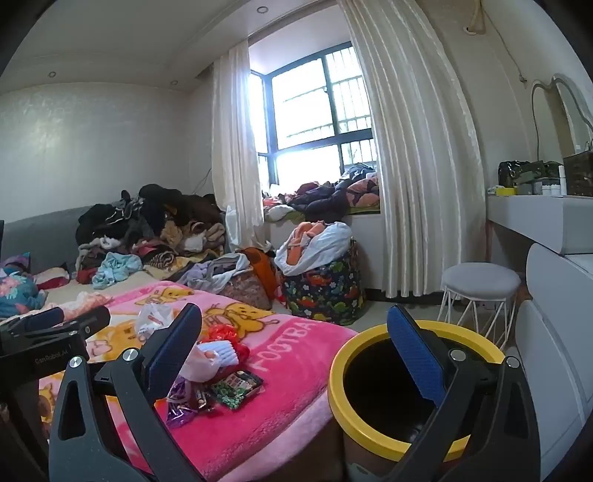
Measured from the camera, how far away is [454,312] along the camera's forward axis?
115.5 centimetres

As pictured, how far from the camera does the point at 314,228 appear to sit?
4.476ft

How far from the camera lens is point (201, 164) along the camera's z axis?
248.1 centimetres

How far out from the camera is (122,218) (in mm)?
1471

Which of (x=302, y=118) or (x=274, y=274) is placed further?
(x=302, y=118)

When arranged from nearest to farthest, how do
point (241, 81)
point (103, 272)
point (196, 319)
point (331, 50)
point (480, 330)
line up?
1. point (196, 319)
2. point (480, 330)
3. point (103, 272)
4. point (241, 81)
5. point (331, 50)

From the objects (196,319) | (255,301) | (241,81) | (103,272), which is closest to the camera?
(196,319)

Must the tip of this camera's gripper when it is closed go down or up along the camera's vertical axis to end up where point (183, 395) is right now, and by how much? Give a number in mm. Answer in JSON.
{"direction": "down", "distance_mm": 164}

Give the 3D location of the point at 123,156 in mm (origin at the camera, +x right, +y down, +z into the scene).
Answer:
(-1921, -969, 1869)

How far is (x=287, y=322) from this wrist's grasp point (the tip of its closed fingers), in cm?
38.4

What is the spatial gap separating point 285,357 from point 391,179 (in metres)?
1.18

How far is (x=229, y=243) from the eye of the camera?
79.00 inches

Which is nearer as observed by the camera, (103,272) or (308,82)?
(103,272)

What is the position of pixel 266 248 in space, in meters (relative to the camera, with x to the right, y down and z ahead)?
(-0.255, 0.050, 1.997)

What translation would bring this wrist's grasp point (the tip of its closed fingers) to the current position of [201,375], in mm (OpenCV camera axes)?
(-124, 137, 115)

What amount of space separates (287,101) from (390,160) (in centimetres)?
200.0

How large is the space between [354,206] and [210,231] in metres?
1.23

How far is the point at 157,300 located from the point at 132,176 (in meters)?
2.09

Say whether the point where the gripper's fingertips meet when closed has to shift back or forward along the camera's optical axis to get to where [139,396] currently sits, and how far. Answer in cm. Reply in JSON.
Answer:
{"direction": "back", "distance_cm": 8.3}

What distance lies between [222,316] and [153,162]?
8.304ft

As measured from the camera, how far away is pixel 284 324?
0.48 meters

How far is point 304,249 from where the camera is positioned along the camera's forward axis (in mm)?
1319

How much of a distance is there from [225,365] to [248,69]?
242.8cm

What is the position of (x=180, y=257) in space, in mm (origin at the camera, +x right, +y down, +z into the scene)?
(-944, 123, 1701)

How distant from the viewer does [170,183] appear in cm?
240.0

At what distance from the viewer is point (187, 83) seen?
2233mm

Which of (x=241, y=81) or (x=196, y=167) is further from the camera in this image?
(x=196, y=167)
